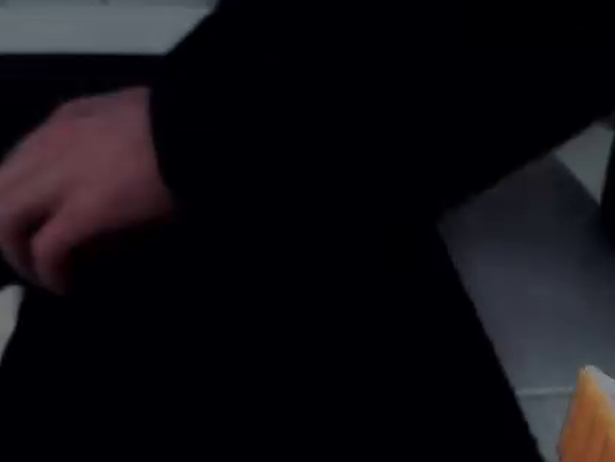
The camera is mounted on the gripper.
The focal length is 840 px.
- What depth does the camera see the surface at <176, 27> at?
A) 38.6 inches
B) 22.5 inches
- A) 38.6 inches
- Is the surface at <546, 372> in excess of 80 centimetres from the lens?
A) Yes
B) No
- B) No
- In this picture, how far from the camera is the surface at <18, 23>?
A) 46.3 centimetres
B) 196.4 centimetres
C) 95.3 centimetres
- C) 95.3 centimetres
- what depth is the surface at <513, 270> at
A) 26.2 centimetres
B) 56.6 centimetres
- B) 56.6 centimetres
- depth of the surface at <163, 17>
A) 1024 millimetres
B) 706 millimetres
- A) 1024 millimetres
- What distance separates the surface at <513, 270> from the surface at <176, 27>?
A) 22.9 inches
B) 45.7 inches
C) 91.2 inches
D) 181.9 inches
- A) 22.9 inches
